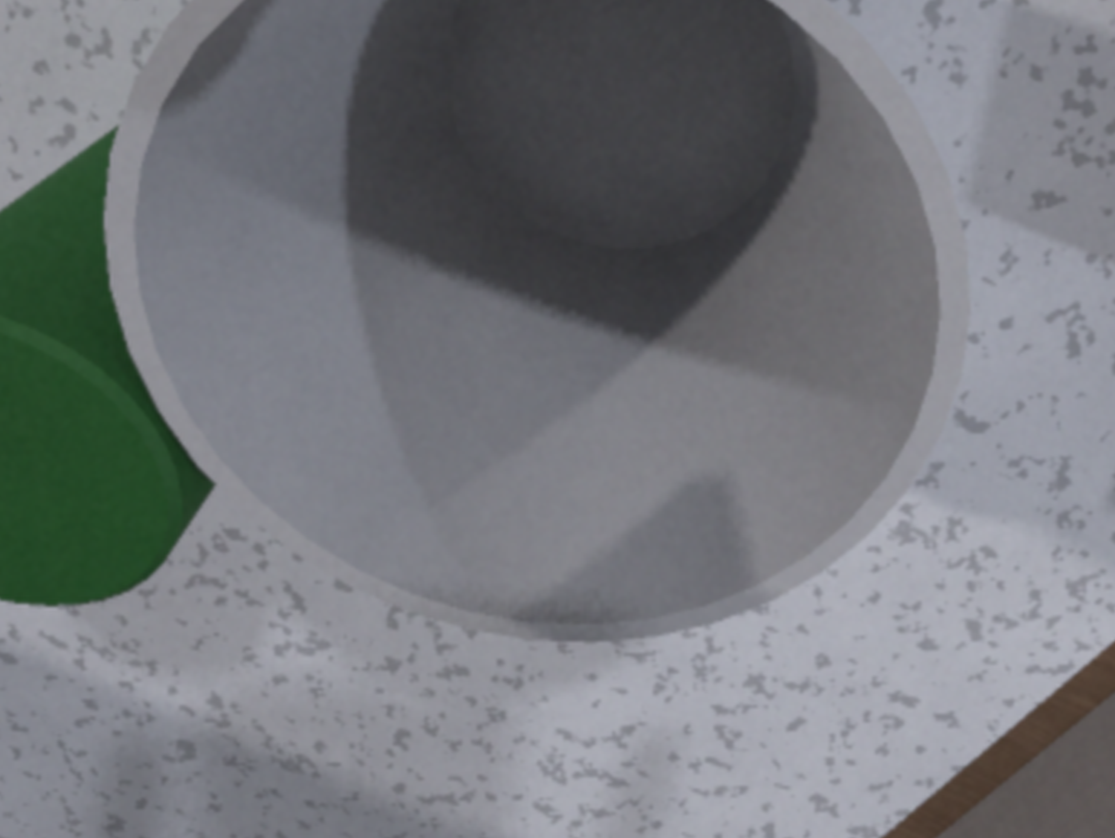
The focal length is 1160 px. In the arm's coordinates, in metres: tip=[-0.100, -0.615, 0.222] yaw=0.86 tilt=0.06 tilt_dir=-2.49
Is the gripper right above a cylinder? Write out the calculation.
Cylinder: pixel (7, 411)
Going straight down, the gripper lands at: (632, 114)
Gap right in the picture ~ -0.062 m
Gap up in the picture ~ -0.008 m
Picture right, in the arm's axes = (cos(yaw), sin(yaw)) = (cos(0.86), sin(0.86)) = (0.652, 0.758)
Picture up, in the arm's axes = (-sin(yaw), cos(yaw)) = (-0.758, 0.652)
Move = gap right * picture right + gap up * picture up = -0.062 * (0.652, 0.758) + (-0.008) * (-0.758, 0.652) = (-0.034, -0.052) m
Target = tip + move = (-0.100, -0.615) + (-0.034, -0.052) = (-0.134, -0.667) m
Length of the move = sqrt((-0.034)**2 + (-0.052)**2) = 0.062 m
Lined up (within 0.02 m)? 0.062 >= 0.02, so no
